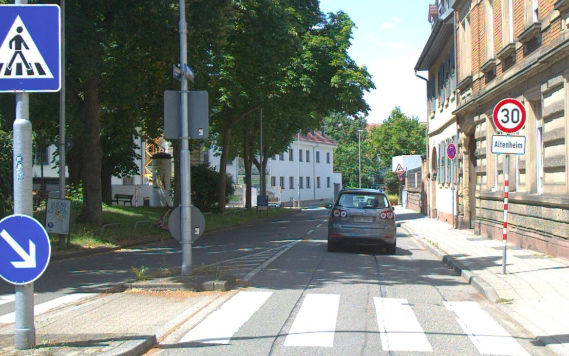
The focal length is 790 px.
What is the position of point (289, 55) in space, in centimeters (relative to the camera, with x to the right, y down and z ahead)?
(25, -547, 3707)

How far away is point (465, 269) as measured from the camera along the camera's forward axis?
1512 cm

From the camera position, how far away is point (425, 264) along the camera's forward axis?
17.4 m

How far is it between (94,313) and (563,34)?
1079 cm

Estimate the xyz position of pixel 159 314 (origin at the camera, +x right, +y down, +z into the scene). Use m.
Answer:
(-1.55, 1.61, 9.81)

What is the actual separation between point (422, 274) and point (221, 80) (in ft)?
104

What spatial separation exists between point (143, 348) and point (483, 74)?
19306 mm

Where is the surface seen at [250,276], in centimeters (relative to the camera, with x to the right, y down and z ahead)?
(-60, 166, 1400)

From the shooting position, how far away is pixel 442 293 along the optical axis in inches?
489

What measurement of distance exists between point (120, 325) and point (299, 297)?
3.12m

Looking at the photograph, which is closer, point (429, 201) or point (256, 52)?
point (256, 52)

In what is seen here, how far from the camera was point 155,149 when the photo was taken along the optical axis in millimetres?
68890

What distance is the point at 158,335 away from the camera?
828cm

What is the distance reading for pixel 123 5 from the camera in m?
23.3

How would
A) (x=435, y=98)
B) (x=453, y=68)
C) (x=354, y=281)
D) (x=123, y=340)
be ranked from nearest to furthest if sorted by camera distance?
(x=123, y=340) → (x=354, y=281) → (x=453, y=68) → (x=435, y=98)

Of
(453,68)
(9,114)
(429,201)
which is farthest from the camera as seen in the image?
(429,201)

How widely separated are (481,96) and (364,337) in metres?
17.9

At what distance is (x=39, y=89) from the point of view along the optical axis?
7.10 meters

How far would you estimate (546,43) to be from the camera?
17.5 m

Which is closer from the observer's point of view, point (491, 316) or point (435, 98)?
point (491, 316)

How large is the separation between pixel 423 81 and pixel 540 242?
26108 millimetres

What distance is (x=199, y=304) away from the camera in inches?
420

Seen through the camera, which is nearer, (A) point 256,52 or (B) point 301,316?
(B) point 301,316
